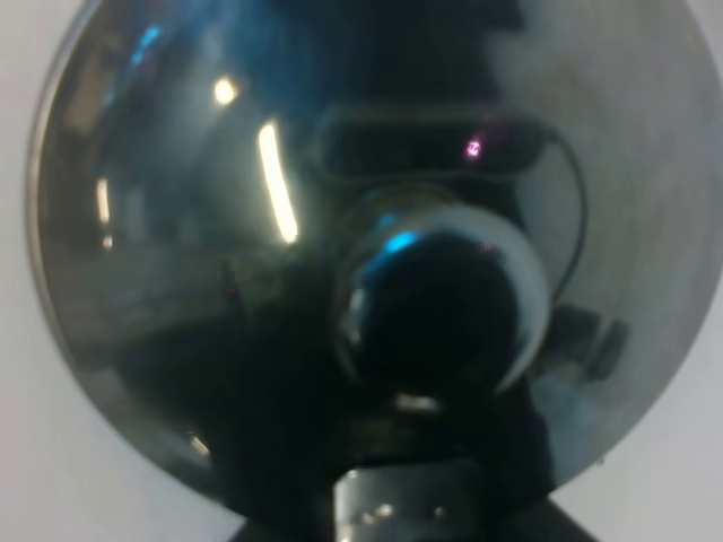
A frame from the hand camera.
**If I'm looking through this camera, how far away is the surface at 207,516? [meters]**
roughly 0.292 m

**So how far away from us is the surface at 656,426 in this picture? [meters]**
roughly 0.389 m

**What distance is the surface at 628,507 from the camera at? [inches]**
roughly 15.7 in

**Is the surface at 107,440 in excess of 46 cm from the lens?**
no

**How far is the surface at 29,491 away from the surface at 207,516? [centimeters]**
roughly 7.0 cm

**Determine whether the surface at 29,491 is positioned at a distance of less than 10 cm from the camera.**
no

